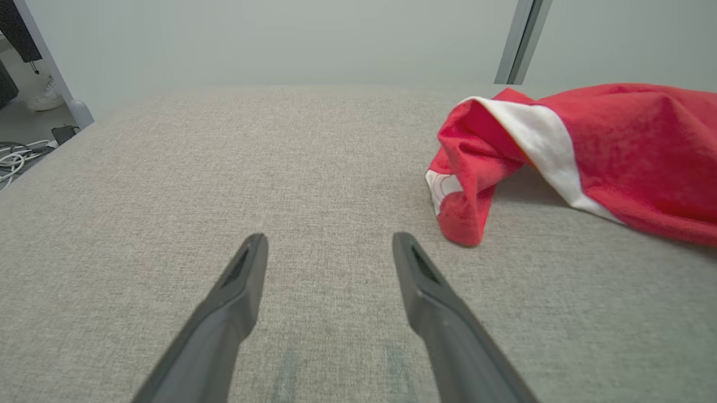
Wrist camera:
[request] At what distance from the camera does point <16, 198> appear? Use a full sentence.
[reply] The distance between the lens and point <16, 198> is 227 mm.
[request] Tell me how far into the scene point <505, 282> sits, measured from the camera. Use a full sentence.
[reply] Point <505, 282> lies at roughly 169 mm from the camera.
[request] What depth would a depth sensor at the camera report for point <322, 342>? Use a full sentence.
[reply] Point <322, 342> sits 143 mm from the camera.
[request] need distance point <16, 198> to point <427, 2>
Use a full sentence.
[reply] The estimated distance from point <427, 2> to point <16, 198> is 668 mm.
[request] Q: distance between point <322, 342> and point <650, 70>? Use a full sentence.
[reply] Point <650, 70> lies at a distance from point <322, 342> of about 909 mm.
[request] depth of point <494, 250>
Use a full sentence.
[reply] Point <494, 250> sits 184 mm from the camera.
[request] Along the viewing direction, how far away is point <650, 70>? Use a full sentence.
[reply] Looking through the camera, point <650, 70> is about 692 mm away.
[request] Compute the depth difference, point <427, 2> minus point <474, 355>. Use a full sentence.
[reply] Subtracting the depth of point <474, 355> from that of point <427, 2> gives 548 mm.
